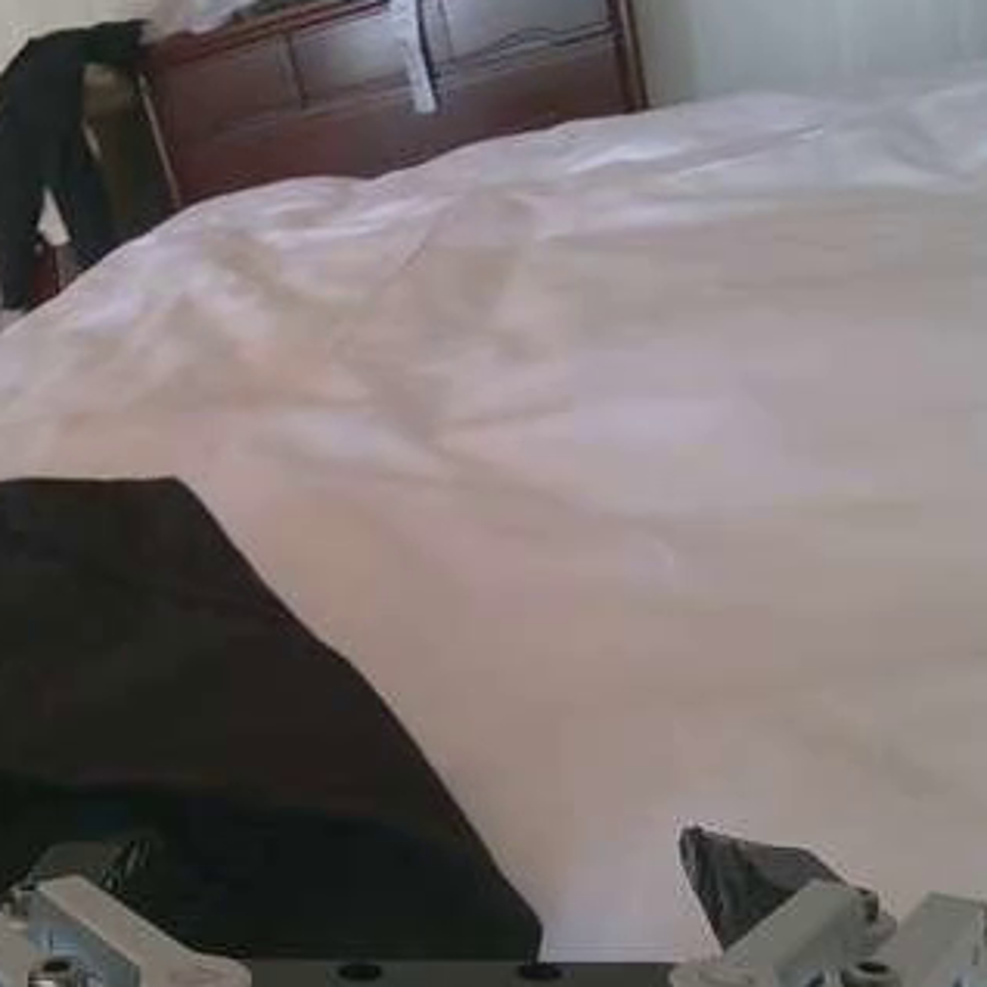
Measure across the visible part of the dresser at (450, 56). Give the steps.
Physical size ~ 113.4 cm
Edge pixels: (157, 128), (630, 13)
Apparent size = sqrt((630 - 157)**2 + (128 - 13)**2) = 487 px
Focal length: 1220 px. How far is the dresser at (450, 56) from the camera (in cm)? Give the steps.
Distance from the camera = focal length * physical size / apparent size = 1220 * 113.4 / 487 = 284.1 cm
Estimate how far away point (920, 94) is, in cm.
105.5
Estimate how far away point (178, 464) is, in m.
0.512
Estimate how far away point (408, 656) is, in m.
0.346
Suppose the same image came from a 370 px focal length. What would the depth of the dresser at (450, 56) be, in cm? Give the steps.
Distance from the camera = focal length * physical size / apparent size = 370 * 113.4 / 487 = 86.2 cm
